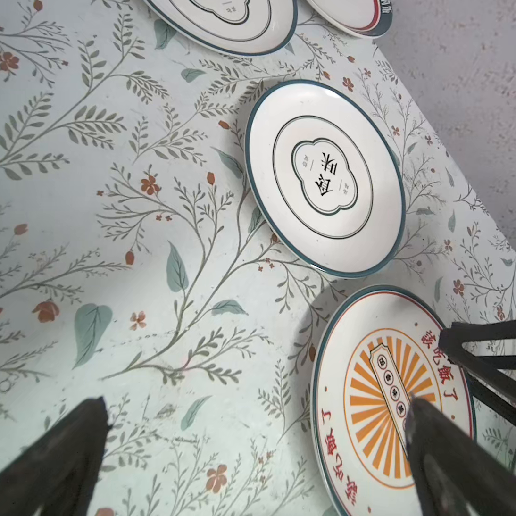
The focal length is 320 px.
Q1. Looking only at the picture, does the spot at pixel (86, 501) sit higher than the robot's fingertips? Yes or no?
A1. no

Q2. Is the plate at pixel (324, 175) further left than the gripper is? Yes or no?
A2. no

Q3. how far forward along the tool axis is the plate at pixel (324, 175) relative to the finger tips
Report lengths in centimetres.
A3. ~23 cm

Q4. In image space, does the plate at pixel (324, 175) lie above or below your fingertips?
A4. above

